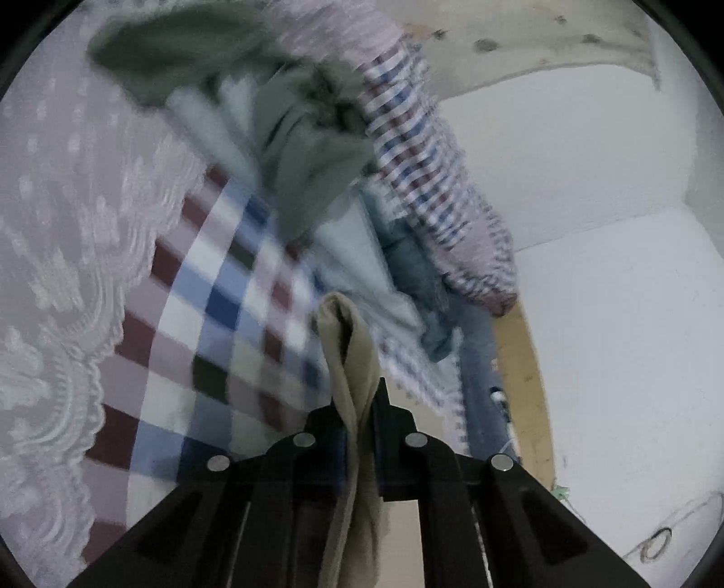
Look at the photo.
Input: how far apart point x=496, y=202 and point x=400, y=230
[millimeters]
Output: 1136 millimeters
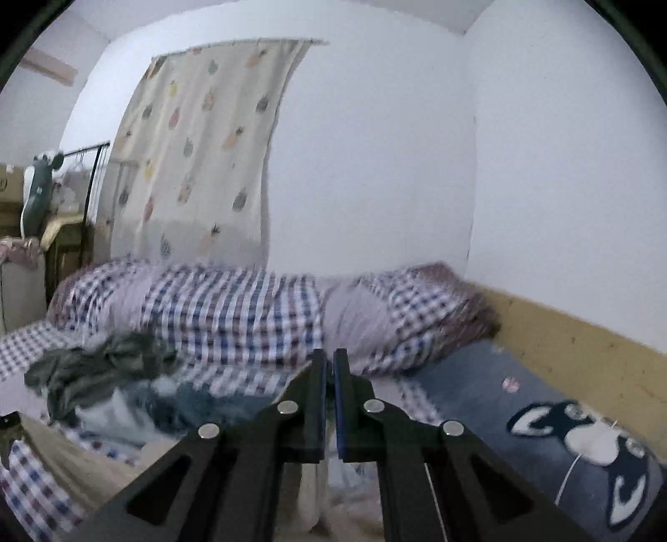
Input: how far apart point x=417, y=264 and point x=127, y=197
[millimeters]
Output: 1703 millimeters
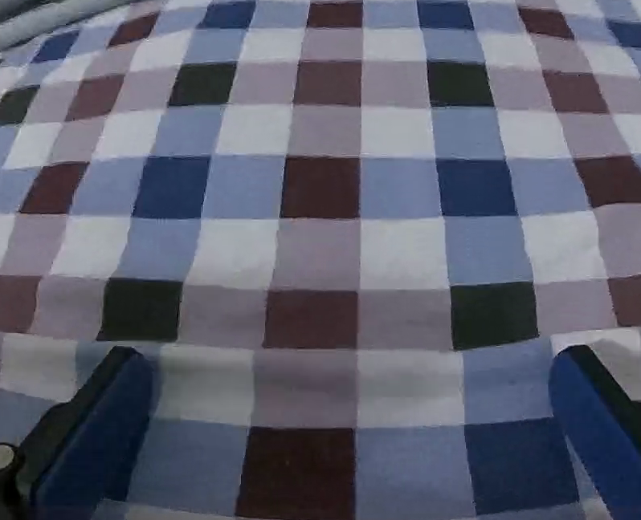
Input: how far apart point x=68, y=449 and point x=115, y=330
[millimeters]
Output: 58 millimeters
